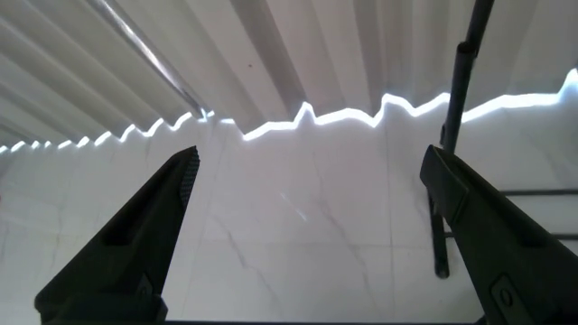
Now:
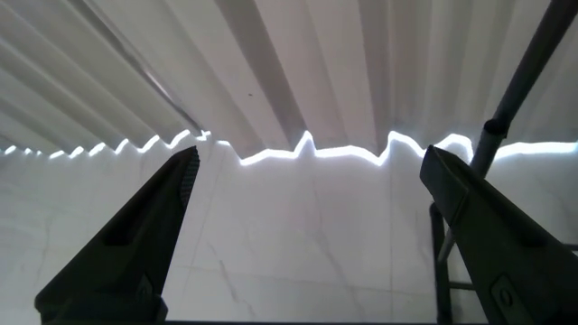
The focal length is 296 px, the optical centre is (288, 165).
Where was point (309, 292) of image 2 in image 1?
[314, 253]
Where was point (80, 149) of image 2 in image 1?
[86, 139]
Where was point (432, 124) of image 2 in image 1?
[421, 84]
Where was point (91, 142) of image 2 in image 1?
[97, 131]
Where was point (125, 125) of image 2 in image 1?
[130, 109]
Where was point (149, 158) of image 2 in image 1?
[154, 142]
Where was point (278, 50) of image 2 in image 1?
[273, 20]
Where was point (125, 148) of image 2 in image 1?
[130, 134]
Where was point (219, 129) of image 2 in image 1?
[222, 107]
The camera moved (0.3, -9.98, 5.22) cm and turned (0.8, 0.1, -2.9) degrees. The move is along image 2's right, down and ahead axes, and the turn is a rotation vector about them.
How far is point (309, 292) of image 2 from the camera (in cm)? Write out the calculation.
Match in image 1: (314, 253)
Lens distortion: small
Without the rotation = (314, 253) rotated by (-0.8, -0.1, 2.9) degrees = (309, 259)
Disparity in y = 259 − 292 = -33 px
Pixels from centre = 259 − 165 = 94 px
Depth = (focal length × move down − pixels from centre × move ahead) / disparity = (296 × (-9.98) − 94 × 5.22) / (-33) = (-2954.08 − 490.68) / (-33) = -3444.76 / (-33) = 104.4 cm
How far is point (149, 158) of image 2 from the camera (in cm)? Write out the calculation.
Match in image 1: (154, 142)
Lens distortion: small
Without the rotation = (154, 142) rotated by (-0.8, -0.1, 2.9) degrees = (155, 139)
Disparity in y = 139 − 158 = -19 px
Pixels from centre = 139 − 165 = -26 px
Depth = (focal length × move down − pixels from centre × move ahead) / disparity = (296 × (-9.98) − (-26) × 5.22) / (-19) = (-2954.08 − (-135.72)) / (-19) = -2818.36 / (-19) = 148.3 cm
